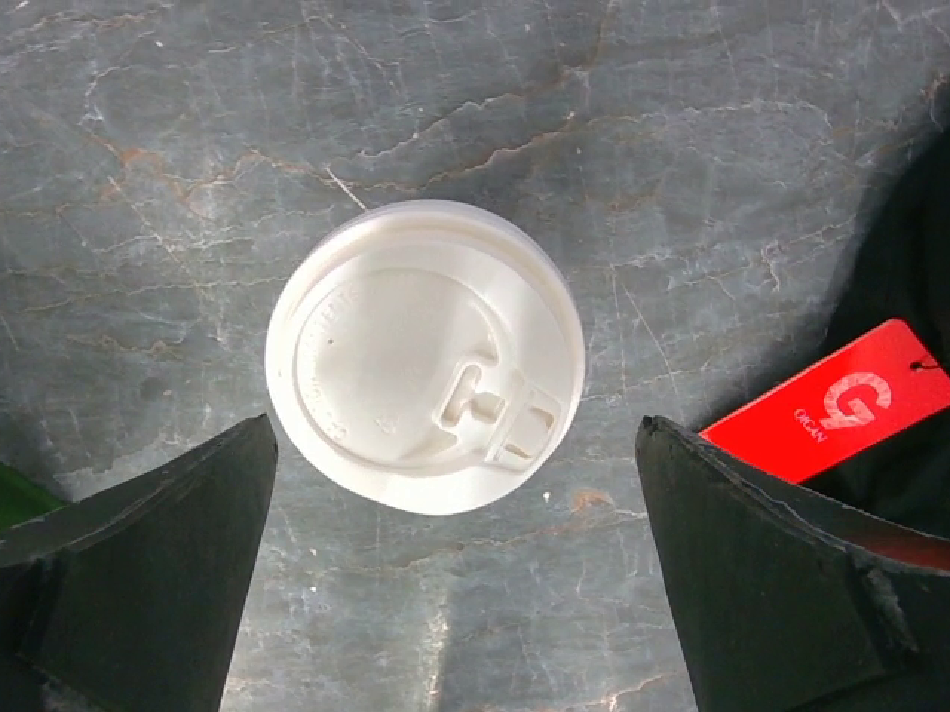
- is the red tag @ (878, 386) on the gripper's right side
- yes
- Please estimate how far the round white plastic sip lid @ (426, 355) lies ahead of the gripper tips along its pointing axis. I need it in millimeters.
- 26 millimeters
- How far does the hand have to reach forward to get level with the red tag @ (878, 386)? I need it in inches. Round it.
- 3 inches
